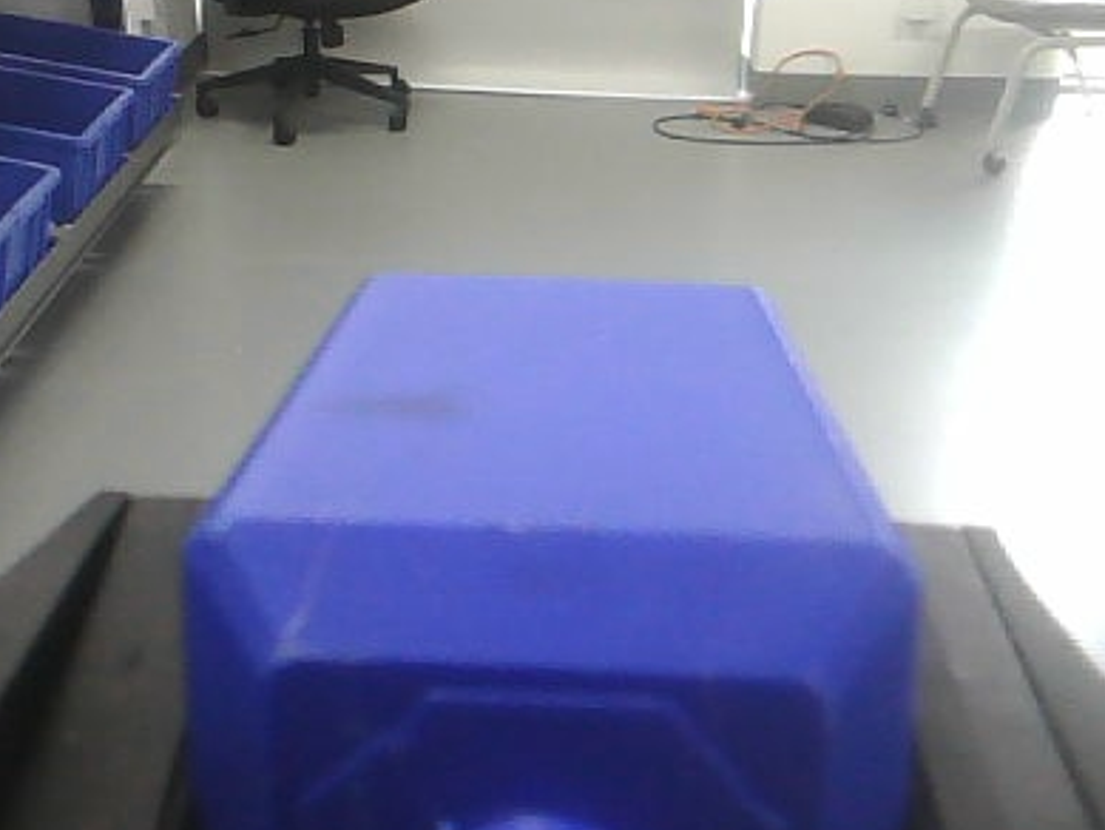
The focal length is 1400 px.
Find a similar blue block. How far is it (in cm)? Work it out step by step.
Position in the image: (552, 581)
Edges: (188, 662), (913, 662)
Apparent size = 913 - 188 = 725 px
Real size ≈ 4.1 cm
Depth = focal length * real size / apparent size = 1400 * 4.1 / 725 = 7.9 cm
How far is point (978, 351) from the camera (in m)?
2.576
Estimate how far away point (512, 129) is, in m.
3.817
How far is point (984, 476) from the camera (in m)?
2.164
